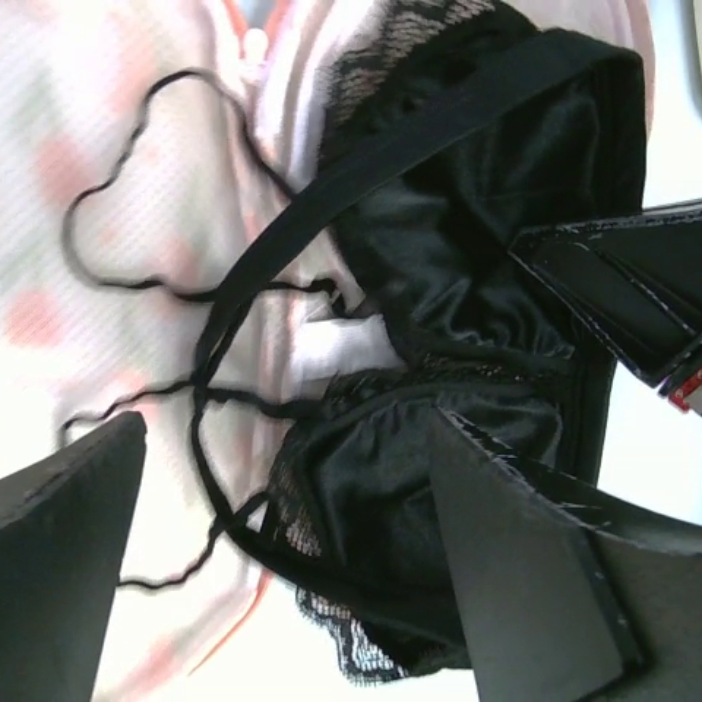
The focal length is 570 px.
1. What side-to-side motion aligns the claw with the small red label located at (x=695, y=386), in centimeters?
right 14.3 centimetres
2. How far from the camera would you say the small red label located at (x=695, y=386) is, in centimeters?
19.0 centimetres
